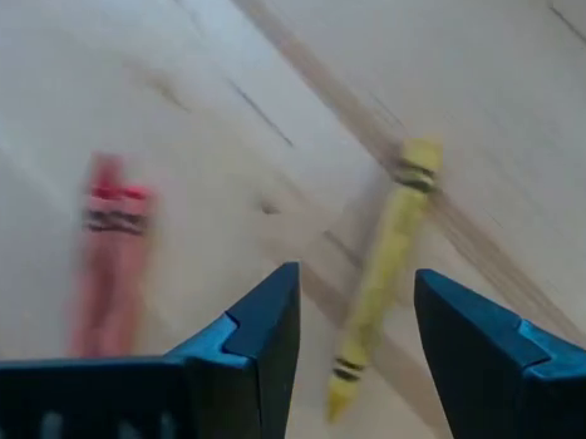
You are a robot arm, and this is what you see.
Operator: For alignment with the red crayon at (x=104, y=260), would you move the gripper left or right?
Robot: Pretty sure it's left.
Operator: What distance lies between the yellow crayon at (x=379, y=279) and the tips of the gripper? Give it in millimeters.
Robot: 14 millimeters.
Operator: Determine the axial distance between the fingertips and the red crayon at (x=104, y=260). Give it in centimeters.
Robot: 2.5 centimeters forward.
